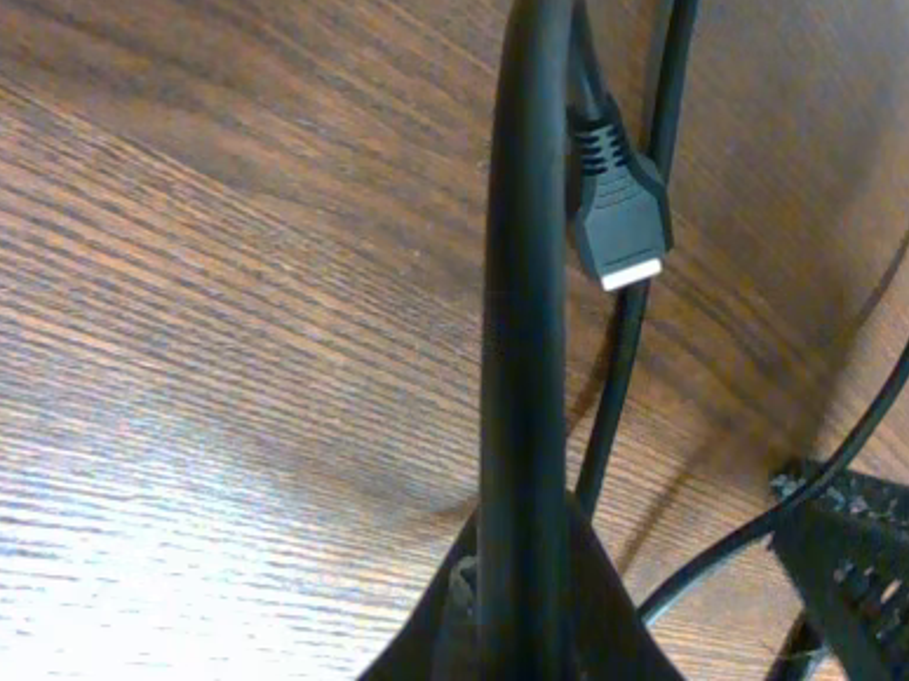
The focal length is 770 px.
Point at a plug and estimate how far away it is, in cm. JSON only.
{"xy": [623, 224], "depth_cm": 15.5}
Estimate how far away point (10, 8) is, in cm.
9.6
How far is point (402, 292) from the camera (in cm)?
14.4
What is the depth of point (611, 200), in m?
0.15
